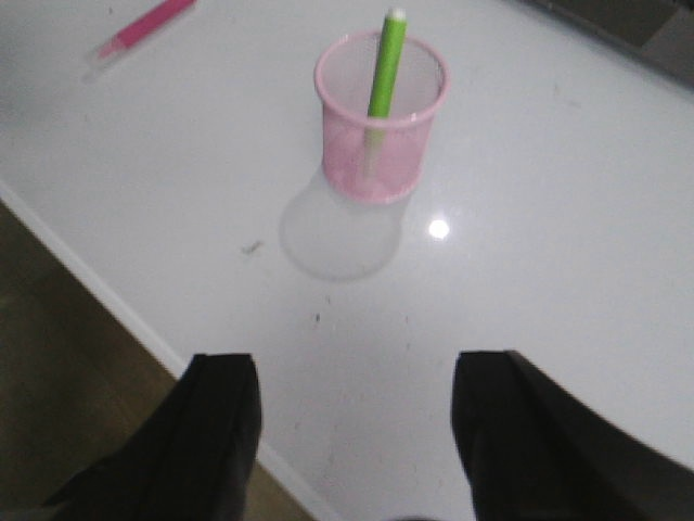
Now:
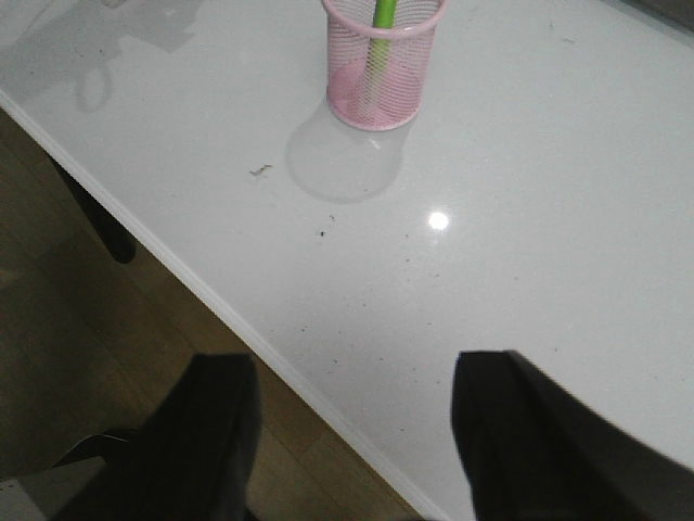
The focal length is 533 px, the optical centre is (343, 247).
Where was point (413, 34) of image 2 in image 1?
[412, 119]
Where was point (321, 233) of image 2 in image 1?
[317, 317]
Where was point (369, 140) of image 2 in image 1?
[367, 212]
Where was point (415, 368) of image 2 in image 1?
[414, 472]
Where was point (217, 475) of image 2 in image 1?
on the gripper
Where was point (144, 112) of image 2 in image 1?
[134, 181]
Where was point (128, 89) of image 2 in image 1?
[117, 155]
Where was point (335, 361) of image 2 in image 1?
[330, 465]
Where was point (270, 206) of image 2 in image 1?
[263, 287]
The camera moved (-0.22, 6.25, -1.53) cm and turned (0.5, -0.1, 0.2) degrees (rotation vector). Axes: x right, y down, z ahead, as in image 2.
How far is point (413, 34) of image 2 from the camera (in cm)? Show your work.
Match in image 1: (412, 119)
Lens distortion: small
Corrected for the turn = (412, 119) rotated by (-0.5, 0.1, -0.2) degrees = (412, 124)
Disparity in y = 124 − 34 = 90 px
Pixels from centre = 124 − 247 = -123 px
Depth = (focal length × move down − pixels from centre × move ahead) ÷ disparity = (533 × 6.25 − (-123) × (-1.53)) ÷ 90 = (3331.25 − 188.19) ÷ 90 = 3143.06 ÷ 90 = 34.9 cm
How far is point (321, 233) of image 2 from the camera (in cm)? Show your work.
Match in image 1: (317, 317)
Lens distortion: small
Corrected for the turn = (317, 317) rotated by (-0.5, 0.1, -0.2) degrees = (318, 322)
Disparity in y = 322 − 233 = 89 px
Pixels from centre = 322 − 247 = 75 px
Depth = (focal length × move down − pixels from centre × move ahead) ÷ disparity = (533 × 6.25 − 75 × (-1.53)) ÷ 89 = (3331.25 − (-114.75)) ÷ 89 = 3446 ÷ 89 = 38.7 cm
